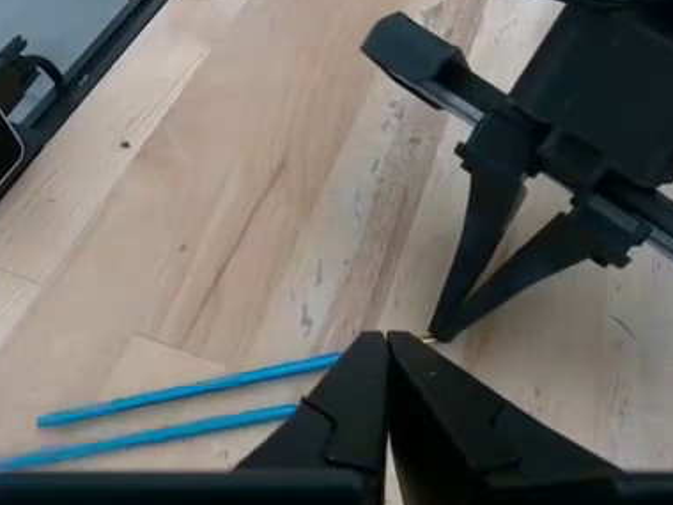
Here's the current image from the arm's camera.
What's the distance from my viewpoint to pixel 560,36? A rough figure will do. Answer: 20 centimeters
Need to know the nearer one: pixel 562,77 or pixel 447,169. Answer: pixel 562,77
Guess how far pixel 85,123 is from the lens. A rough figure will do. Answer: 29 centimeters
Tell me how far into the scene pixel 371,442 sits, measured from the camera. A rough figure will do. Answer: 6 centimeters
